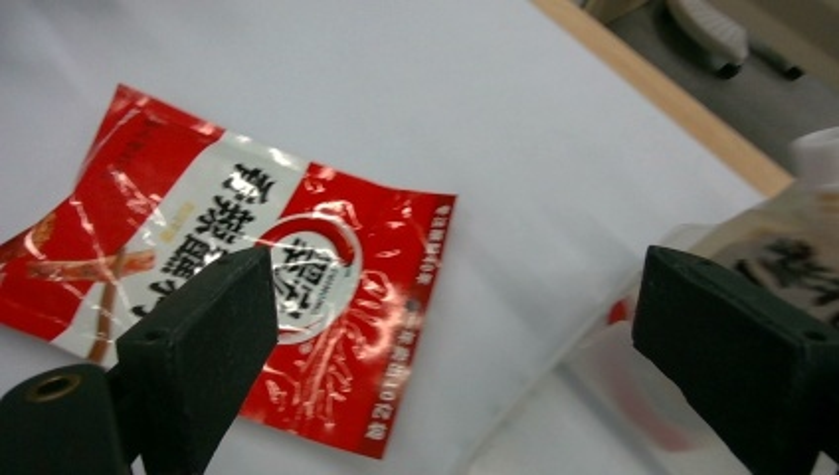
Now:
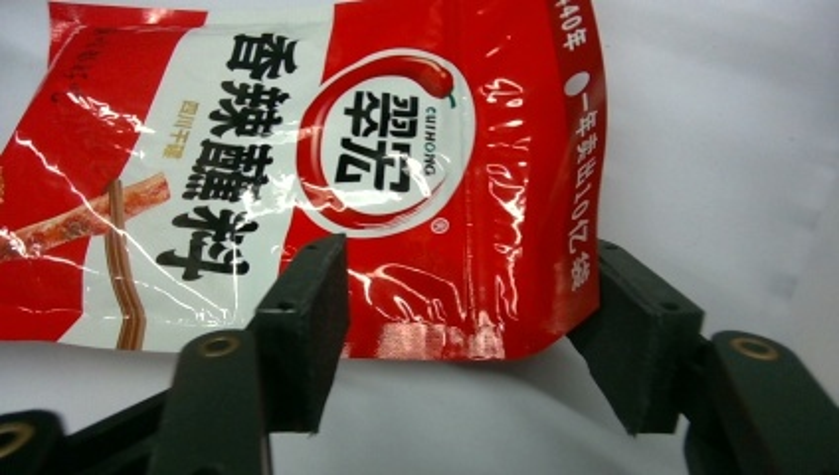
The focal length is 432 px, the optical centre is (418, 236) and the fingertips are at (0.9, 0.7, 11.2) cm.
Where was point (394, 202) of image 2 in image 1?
[287, 322]
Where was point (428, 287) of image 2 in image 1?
[284, 383]
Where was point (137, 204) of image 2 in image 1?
[131, 267]
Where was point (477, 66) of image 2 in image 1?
[371, 258]
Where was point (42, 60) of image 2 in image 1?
[95, 116]
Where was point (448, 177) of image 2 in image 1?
[323, 320]
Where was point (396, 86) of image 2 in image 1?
[322, 244]
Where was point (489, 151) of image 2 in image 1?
[353, 317]
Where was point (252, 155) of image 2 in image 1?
[215, 254]
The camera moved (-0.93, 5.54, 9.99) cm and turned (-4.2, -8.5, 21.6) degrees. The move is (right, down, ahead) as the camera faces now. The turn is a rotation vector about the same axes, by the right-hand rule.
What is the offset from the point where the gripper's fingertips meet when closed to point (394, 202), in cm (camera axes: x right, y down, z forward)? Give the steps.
In image 1: (287, 322)
Lens distortion: small
Corrected for the turn = (287, 322) rotated by (4.2, 8.5, -21.6) degrees = (387, 317)
Parallax in y = 317 - 202 = 115 px
Pixels from centre = 317 - 236 = 81 px
Depth = (focal length × move down - pixels from centre × move ahead) / parallax = (432 × 5.54 - 81 × 9.99) / 115 = (2393.28 - 809.19) / 115 = 1584.09 / 115 = 13.8 cm
Right of the camera = (x - centre x) × depth / focal length = (394 - 418) × 13.8 / 432 = -0.8 cm
Down from the camera = (y - centre y) × depth / focal length = (202 - 236) × 13.8 / 432 = -1.1 cm
Offset = (right, down, depth) - fingertips = (-0.8, -1.1, 13.8) - (0.9, 0.7, 11.2) = (-1.7, -1.8, 2.6) cm
Would the fingertips close on that exact spot? no
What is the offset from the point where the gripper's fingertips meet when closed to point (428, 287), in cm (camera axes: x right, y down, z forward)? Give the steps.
In image 1: (284, 383)
Lens distortion: small
Corrected for the turn = (284, 383) rotated by (4.2, 8.5, -21.6) degrees = (406, 371)
Parallax in y = 371 - 287 = 84 px
Pixels from centre = 371 - 236 = 135 px
Depth = (focal length × move down - pixels from centre × move ahead) / parallax = (432 × 5.54 - 135 × 9.99) / 84 = (2393.28 - 1348.65) / 84 = 1044.63 / 84 = 12.4 cm
Right of the camera = (x - centre x) × depth / focal length = (428 - 418) × 12.4 / 432 = 0.3 cm
Down from the camera = (y - centre y) × depth / focal length = (287 - 236) × 12.4 / 432 = 1.5 cm
Offset = (right, down, depth) - fingertips = (0.3, 1.5, 12.4) - (0.9, 0.7, 11.2) = (-0.6, 0.8, 1.2) cm
Would the fingertips close on that exact spot? maybe
